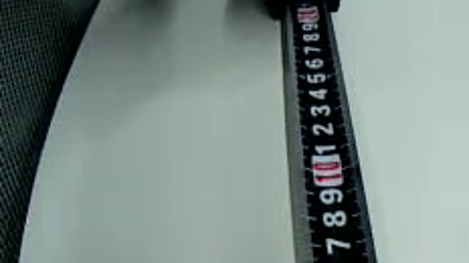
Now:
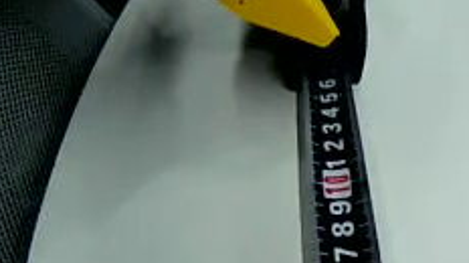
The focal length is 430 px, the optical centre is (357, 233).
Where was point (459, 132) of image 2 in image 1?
[432, 54]
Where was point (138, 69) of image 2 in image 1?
[134, 15]
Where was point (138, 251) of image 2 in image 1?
[136, 169]
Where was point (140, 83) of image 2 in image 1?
[136, 28]
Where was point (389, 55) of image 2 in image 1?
[370, 1]
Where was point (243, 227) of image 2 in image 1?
[233, 140]
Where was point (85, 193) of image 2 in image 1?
[86, 126]
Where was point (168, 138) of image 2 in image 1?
[164, 72]
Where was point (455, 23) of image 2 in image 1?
out of view
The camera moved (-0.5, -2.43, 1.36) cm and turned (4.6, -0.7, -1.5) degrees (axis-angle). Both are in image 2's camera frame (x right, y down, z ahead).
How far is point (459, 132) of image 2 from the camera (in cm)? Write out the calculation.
Match in image 1: (432, 54)
Lens distortion: too large to triangulate
Estimated depth ≈ 18.5 cm
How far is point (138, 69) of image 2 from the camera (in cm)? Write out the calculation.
Match in image 1: (134, 15)
Lens distortion: too large to triangulate
Estimated depth ≈ 22.4 cm
